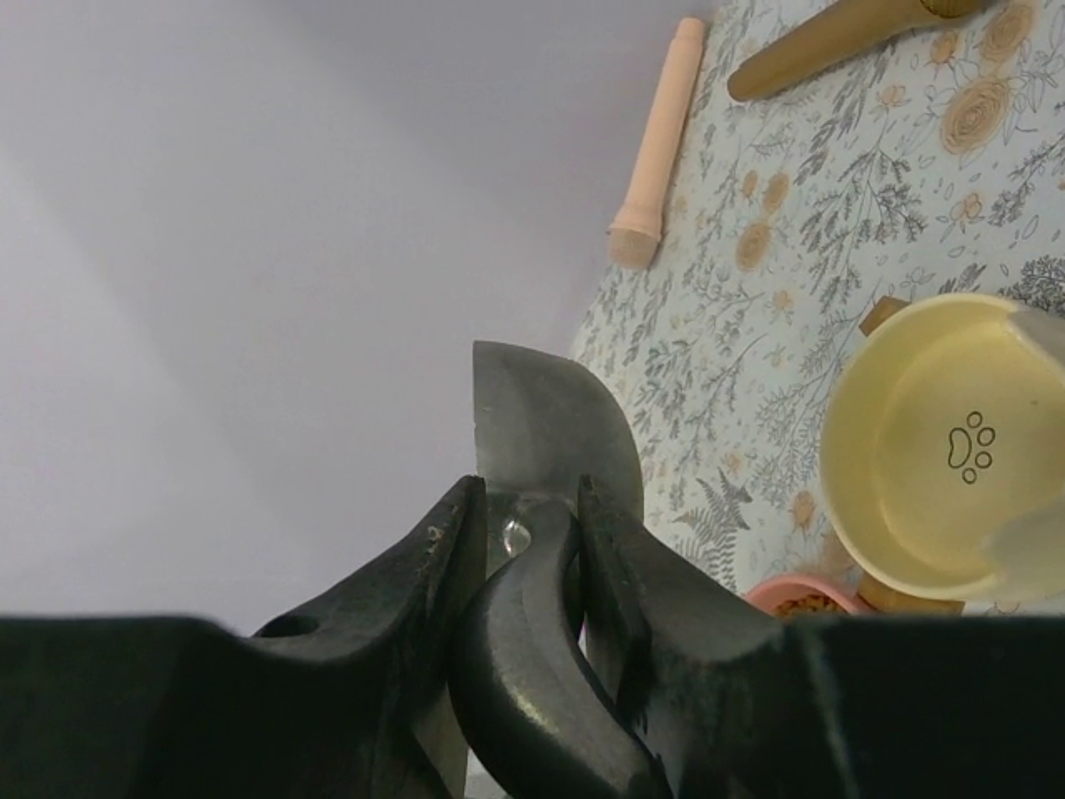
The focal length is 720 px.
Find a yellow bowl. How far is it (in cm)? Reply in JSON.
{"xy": [985, 490], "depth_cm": 30.0}
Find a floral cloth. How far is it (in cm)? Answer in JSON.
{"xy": [1000, 158], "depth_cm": 35.4}
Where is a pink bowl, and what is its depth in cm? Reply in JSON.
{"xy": [789, 586], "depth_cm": 36.9}
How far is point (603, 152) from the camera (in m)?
0.740
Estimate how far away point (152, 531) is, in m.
0.918
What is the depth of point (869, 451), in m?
0.358
